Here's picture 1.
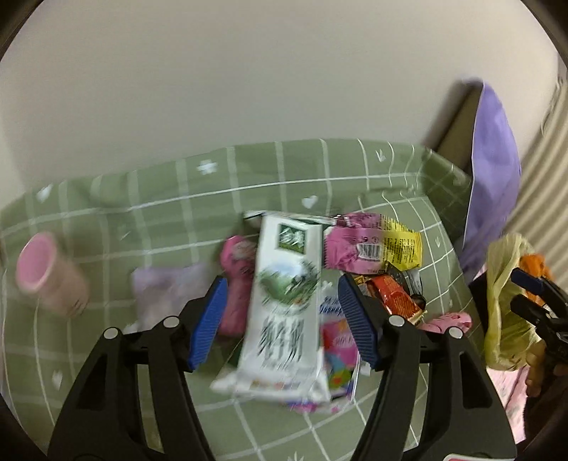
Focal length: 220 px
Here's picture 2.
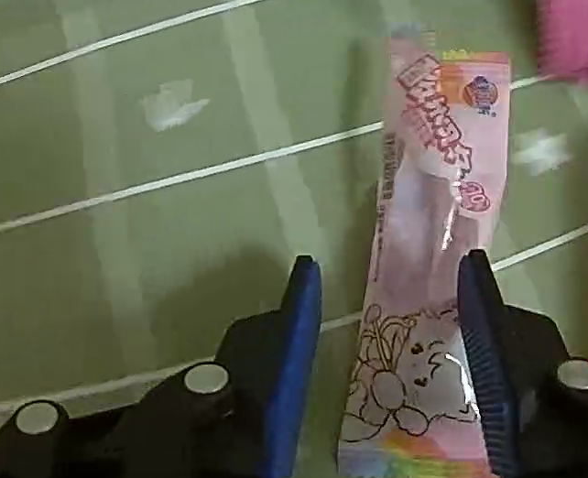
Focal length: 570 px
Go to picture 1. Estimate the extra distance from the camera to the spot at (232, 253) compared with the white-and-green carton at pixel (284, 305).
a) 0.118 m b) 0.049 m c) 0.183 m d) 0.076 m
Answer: b) 0.049 m
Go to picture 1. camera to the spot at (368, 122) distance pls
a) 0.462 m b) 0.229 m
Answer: b) 0.229 m
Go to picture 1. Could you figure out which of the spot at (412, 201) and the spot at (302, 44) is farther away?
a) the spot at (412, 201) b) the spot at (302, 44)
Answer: a) the spot at (412, 201)
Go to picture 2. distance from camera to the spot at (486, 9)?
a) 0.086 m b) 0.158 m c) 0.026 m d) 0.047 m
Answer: b) 0.158 m
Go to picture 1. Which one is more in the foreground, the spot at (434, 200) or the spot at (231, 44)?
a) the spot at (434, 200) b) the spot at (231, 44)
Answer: b) the spot at (231, 44)
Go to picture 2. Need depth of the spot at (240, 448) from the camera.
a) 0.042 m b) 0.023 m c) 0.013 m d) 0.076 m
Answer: d) 0.076 m
